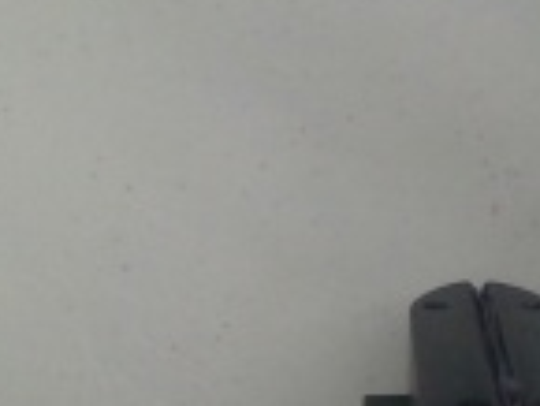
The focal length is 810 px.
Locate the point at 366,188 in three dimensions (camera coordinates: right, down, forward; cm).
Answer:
(1.4, -0.2, 11.9)

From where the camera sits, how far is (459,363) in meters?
0.08

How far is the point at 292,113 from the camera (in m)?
0.12

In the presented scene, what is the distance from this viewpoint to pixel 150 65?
5.14 inches

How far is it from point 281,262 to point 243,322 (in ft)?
0.03

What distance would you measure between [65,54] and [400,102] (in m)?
0.05

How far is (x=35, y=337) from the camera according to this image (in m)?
0.12

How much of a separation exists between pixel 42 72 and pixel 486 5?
0.07 meters

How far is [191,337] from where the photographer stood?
118 mm

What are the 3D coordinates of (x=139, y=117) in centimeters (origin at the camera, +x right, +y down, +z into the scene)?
(-1.9, -1.2, 12.9)

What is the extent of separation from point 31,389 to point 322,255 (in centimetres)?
4.6

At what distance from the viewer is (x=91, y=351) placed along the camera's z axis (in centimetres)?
12.0

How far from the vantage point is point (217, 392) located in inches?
4.54

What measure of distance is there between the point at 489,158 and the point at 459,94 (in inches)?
0.42

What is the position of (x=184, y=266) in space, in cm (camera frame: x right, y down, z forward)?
(-1.2, 0.9, 12.1)

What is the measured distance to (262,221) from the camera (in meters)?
0.12

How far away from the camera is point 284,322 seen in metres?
0.12
